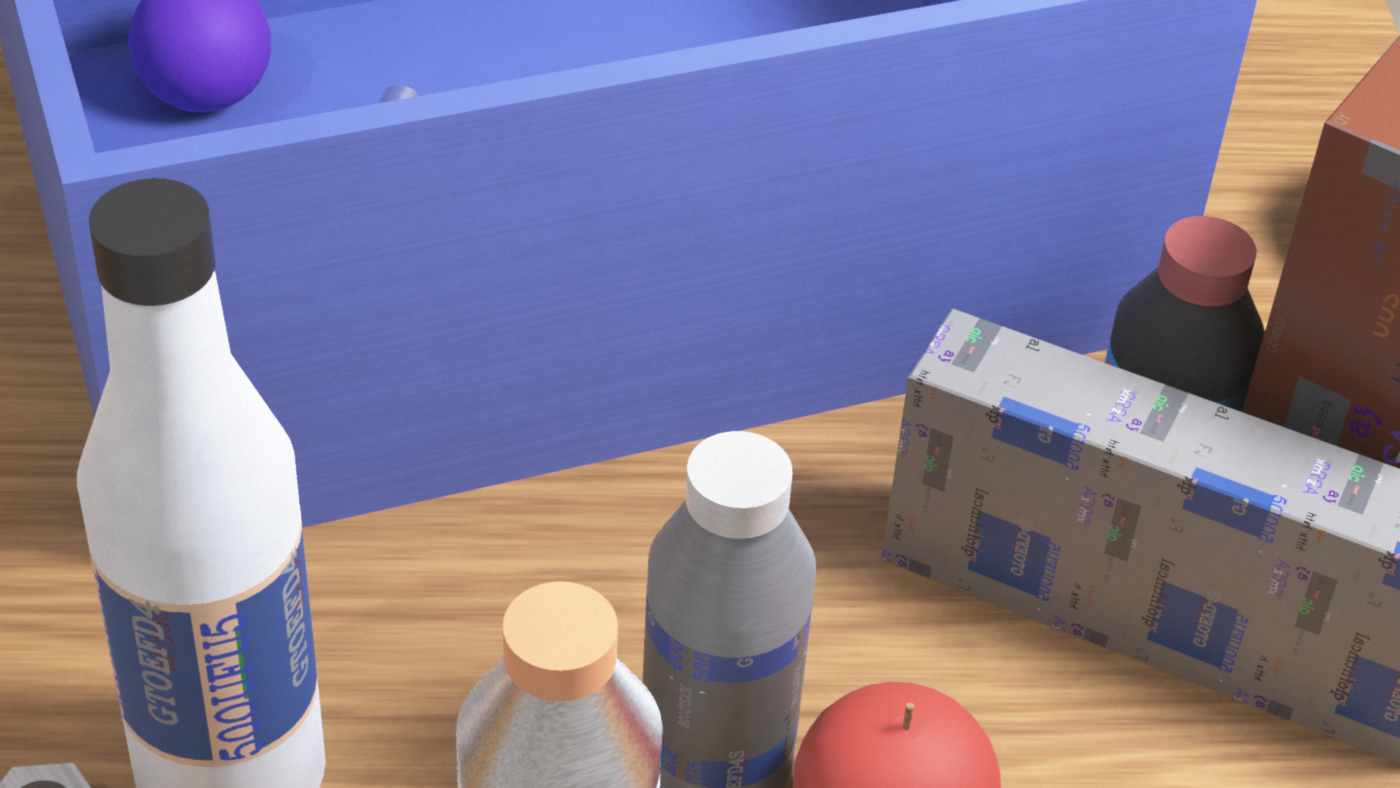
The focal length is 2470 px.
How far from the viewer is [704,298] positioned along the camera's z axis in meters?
0.85

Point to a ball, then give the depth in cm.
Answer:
(200, 50), 97.5 cm

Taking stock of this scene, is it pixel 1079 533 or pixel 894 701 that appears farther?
pixel 1079 533

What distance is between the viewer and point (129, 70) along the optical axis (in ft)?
3.39

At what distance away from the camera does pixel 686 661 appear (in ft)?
2.40

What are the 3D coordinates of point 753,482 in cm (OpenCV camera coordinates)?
(1.5, 2.5, 70.2)

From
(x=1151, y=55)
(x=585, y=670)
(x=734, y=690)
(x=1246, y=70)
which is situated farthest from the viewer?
(x=1246, y=70)

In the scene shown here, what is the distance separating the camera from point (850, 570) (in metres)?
0.86

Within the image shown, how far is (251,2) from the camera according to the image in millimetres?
992

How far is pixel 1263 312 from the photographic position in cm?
96.2

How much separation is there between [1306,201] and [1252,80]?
0.33 metres

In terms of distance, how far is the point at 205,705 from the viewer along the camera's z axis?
71.7cm

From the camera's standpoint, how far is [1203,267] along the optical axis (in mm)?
800

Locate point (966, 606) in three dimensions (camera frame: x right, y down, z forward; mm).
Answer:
(92, 73, 848)

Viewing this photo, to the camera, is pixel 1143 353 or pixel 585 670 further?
pixel 1143 353

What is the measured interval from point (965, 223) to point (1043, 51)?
0.241ft

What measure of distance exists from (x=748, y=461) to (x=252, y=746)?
173 millimetres

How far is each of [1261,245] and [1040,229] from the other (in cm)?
14.9
